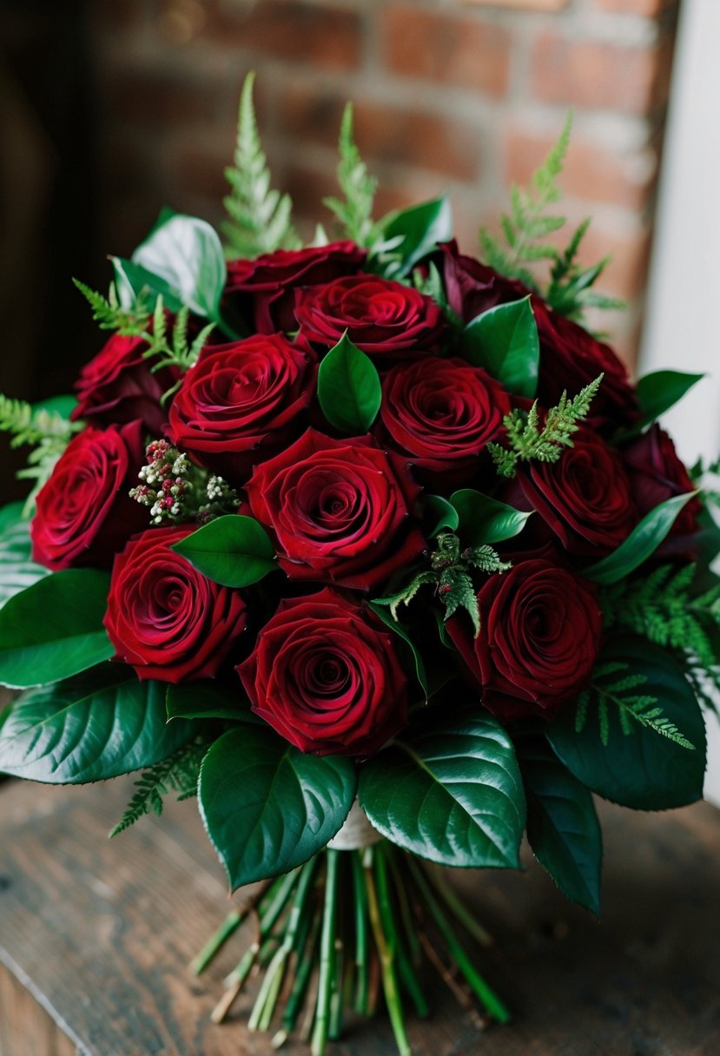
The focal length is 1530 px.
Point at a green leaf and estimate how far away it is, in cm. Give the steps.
Location: (640, 748)
Endpoints: (627, 805), (650, 644)
Apparent size = √((650 - 627)² + (805 - 644)²) = 163 px
True size ≈ 6.1 cm
Distance from the camera = focal length × true size / apparent size = 1530 × 6.1 / 163 = 57.3 cm
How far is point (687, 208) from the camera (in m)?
0.973
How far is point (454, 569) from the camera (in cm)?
55.5
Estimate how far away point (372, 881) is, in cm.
66.6
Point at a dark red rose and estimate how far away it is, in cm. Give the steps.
Location: (338, 509)
Endpoints: (258, 467), (418, 553)
Apparent size = √((418 - 258)² + (553 - 467)²) = 182 px
True size ≈ 6.5 cm
Distance from the camera = focal length × true size / apparent size = 1530 × 6.5 / 182 = 54.6 cm
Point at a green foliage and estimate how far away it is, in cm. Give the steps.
Location: (254, 194)
Endpoints: (247, 75), (260, 254)
Apparent size = √((260 - 247)² + (254 - 75)²) = 179 px
True size ≈ 7.9 cm
Distance from the camera = focal length × true size / apparent size = 1530 × 7.9 / 179 = 67.5 cm
